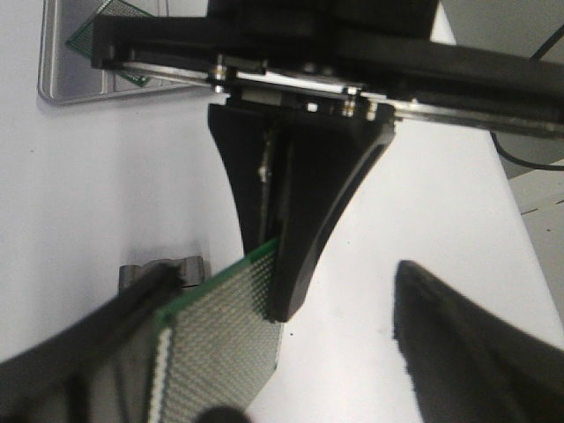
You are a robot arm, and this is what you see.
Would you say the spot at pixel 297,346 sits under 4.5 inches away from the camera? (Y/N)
N.
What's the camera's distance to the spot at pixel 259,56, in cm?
Estimated at 12.2 centimeters.
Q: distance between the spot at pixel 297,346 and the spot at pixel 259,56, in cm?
Around 20.0 centimeters.
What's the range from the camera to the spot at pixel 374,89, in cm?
Roughly 11.3 centimeters.
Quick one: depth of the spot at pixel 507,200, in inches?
I'd estimate 11.7 inches.
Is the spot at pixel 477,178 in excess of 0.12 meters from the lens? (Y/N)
Y.
